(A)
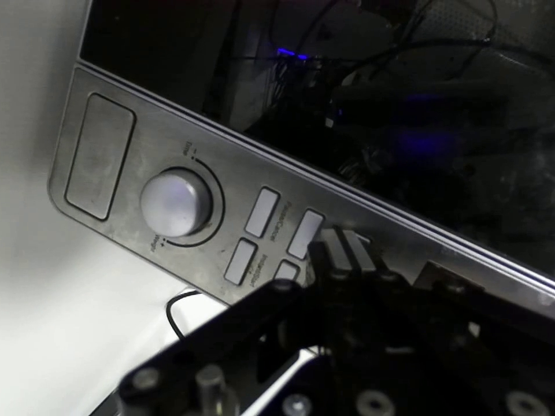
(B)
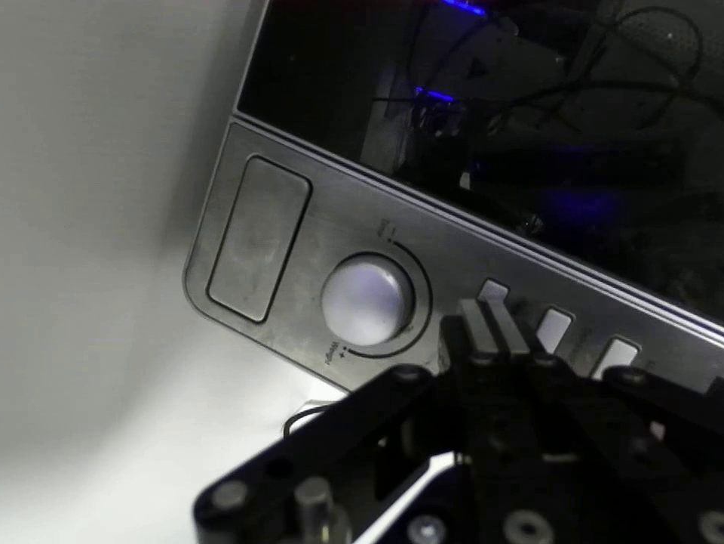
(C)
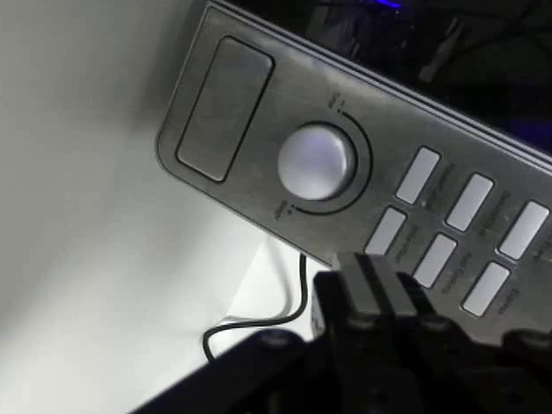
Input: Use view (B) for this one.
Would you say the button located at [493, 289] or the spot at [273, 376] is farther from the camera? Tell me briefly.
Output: The spot at [273, 376] is the more distant one.
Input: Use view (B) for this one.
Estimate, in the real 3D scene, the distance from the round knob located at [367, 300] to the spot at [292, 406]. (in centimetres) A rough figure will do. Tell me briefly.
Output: Somewhere around 46 cm.
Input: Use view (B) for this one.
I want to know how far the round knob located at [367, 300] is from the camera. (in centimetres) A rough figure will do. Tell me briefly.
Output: The depth is 19 cm.
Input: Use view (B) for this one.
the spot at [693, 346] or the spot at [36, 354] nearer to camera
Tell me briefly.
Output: The spot at [693, 346] is closer to the camera.
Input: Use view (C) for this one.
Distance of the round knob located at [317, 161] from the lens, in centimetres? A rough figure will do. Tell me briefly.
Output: Around 26 cm.
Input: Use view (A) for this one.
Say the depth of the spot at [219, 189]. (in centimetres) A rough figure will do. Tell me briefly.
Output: Approximately 19 cm.
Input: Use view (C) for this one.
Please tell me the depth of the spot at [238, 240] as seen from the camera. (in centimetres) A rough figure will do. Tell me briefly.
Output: 62 cm from the camera.
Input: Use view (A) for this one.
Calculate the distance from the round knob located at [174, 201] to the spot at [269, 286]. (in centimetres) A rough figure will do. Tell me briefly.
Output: roughly 9 cm
